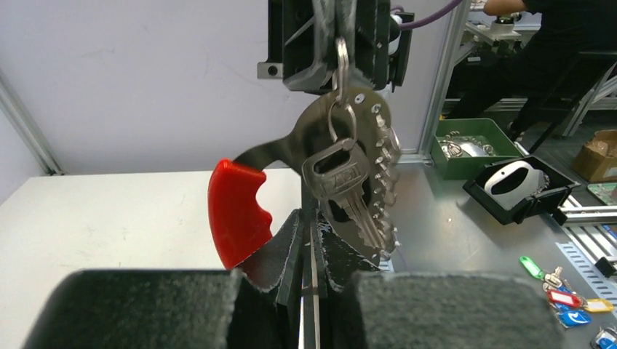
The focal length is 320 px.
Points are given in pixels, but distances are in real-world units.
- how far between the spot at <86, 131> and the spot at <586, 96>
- Around 285.6cm
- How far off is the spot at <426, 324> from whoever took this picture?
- Around 3.0cm
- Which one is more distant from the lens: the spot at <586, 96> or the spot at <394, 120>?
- The spot at <586, 96>
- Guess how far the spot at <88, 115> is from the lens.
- Around 76.4cm
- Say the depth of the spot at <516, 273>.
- Around 56.6cm
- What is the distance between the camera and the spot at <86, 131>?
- Around 79.0cm
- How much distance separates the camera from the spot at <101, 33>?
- Around 65.0cm
